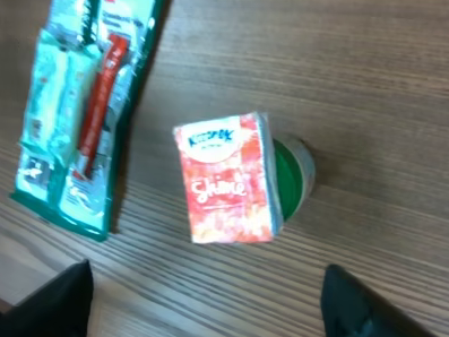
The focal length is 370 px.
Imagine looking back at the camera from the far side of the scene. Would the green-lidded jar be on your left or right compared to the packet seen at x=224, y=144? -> left
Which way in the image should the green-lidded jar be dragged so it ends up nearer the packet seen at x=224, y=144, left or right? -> left
